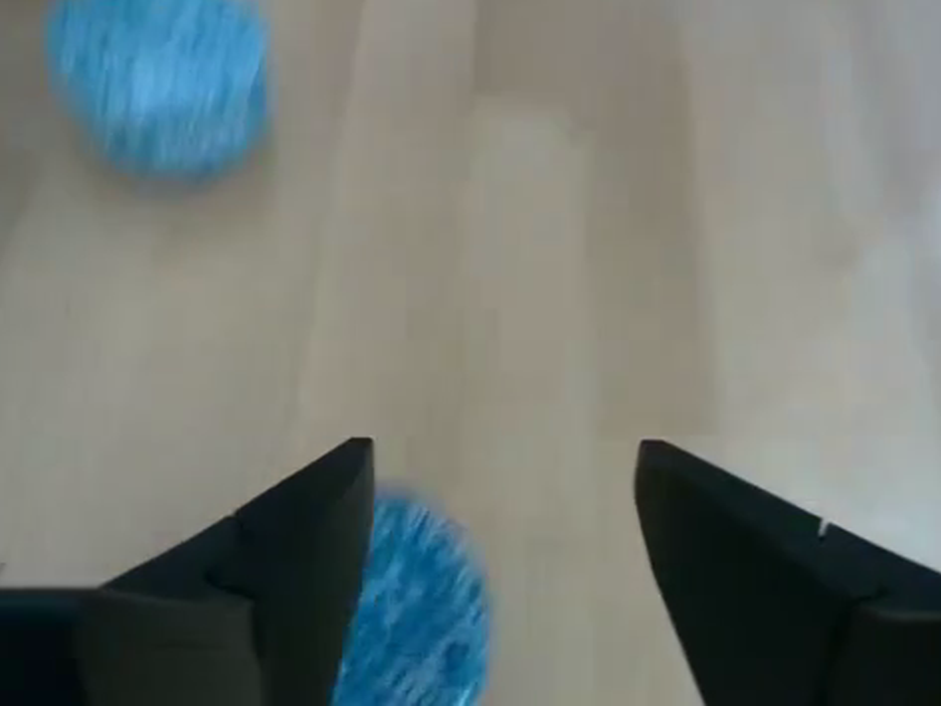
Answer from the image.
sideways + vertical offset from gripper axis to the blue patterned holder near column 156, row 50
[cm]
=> 9.5cm left and 7.5cm up
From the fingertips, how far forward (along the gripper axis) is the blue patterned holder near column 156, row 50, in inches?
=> 4.3in
